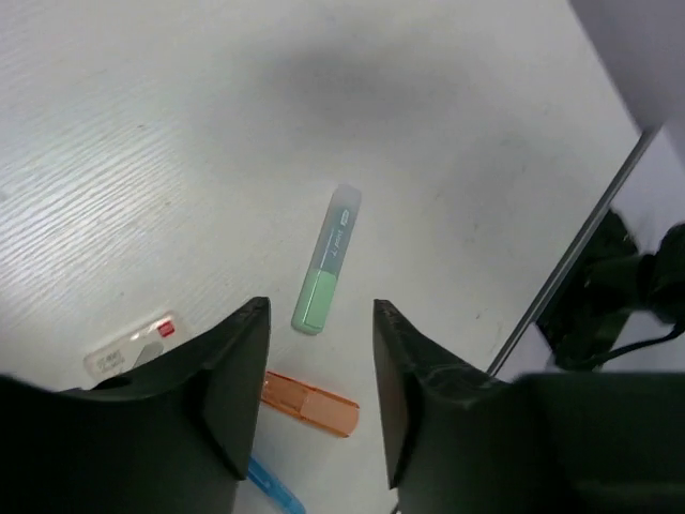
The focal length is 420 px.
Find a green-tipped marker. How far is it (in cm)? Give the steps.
Location: (313, 307)
Opposite edges: (304, 332), (352, 188)
Size in the image = √((352 - 304)² + (332 - 188)²) = 152 px
Physical size ≈ 12.2 cm
Distance = focal length · physical size / size in the image = 420 · 12.2 / 152 = 33.7 cm
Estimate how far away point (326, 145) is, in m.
0.34
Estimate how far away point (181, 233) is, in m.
0.28
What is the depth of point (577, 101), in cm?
50.6
